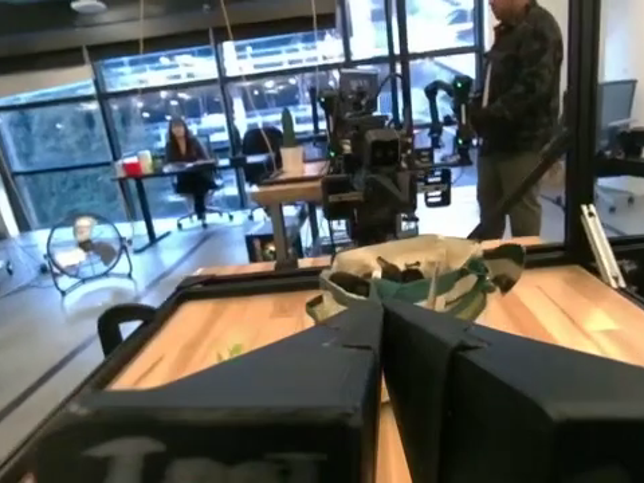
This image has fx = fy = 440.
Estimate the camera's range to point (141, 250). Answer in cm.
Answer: 453.8
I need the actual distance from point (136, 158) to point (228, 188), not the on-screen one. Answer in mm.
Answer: 943
